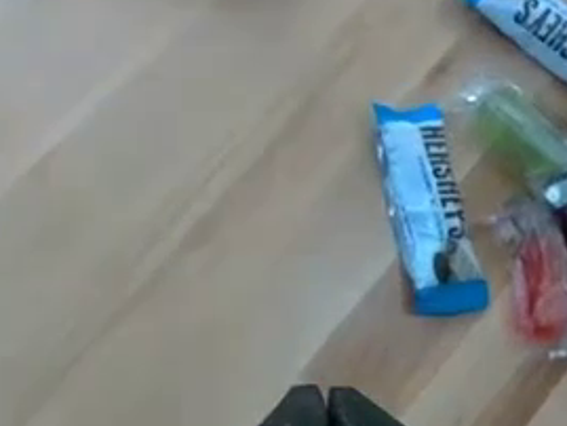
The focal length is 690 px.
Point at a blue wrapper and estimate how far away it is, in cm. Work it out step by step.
Pixel: (424, 201)
Endpoints: (401, 111), (455, 313)
Apparent size = √((455 - 401)² + (313 - 111)²) = 209 px
Real size ≈ 9.0 cm
Depth = focal length · real size / apparent size = 690 · 9.0 / 209 = 29.7 cm
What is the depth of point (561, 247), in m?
0.29
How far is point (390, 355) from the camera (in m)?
0.29
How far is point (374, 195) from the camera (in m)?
0.30
